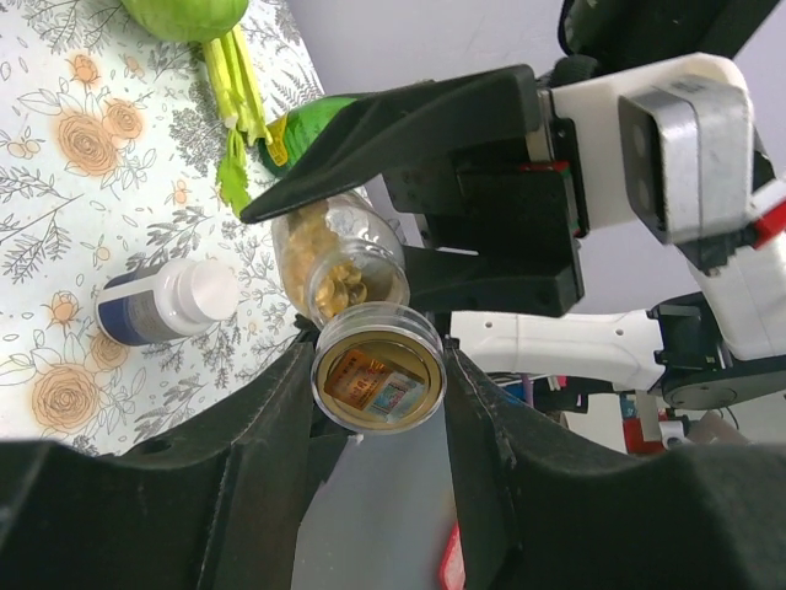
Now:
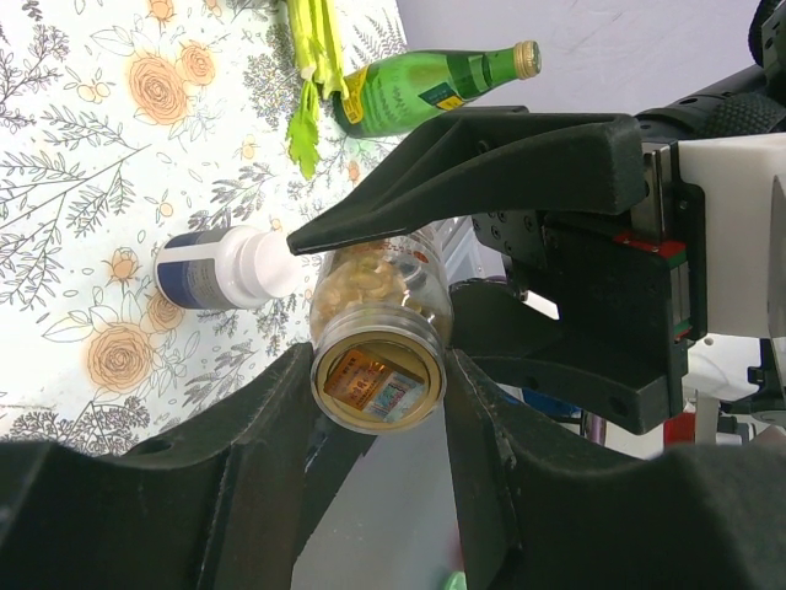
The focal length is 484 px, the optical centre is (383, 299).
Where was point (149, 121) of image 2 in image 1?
[80, 172]
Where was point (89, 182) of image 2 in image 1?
[23, 231]
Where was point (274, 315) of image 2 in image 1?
[220, 348]
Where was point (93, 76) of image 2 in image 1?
[23, 134]
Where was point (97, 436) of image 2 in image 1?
hidden
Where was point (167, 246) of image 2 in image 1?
[106, 287]
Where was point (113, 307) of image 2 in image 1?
[55, 349]
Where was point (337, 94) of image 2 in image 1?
[261, 140]
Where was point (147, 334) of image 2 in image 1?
[92, 374]
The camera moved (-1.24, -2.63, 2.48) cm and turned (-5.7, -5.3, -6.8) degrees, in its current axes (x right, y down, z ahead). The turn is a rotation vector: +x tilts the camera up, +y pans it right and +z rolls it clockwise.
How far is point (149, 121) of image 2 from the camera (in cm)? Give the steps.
Match in image 1: (80, 172)
Lens distortion: small
With the camera's turn undone = (80, 172) rotated by (5.7, 5.3, 6.8) degrees = (149, 95)
Shift in y = 95 - 121 = -26 px
Pixels from centre = 95 - 299 = -204 px
Depth = (focal length * move down - pixels from centre * move ahead) / shift = (484 * (-2.63) - (-204) * 2.48) / (-26) = (-1272.92 - (-505.92)) / (-26) = -767 / (-26) = 29.5 cm
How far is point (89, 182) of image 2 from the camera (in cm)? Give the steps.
Match in image 1: (23, 231)
Lens distortion: small
With the camera's turn undone = (23, 231) rotated by (5.7, 5.3, 6.8) degrees = (94, 148)
Shift in y = 148 - 182 = -34 px
Pixels from centre = 148 - 299 = -151 px
Depth = (focal length * move down - pixels from centre * move ahead) / shift = (484 * (-2.63) - (-151) * 2.48) / (-34) = (-1272.92 - (-374.48)) / (-34) = -898.44 / (-34) = 26.4 cm
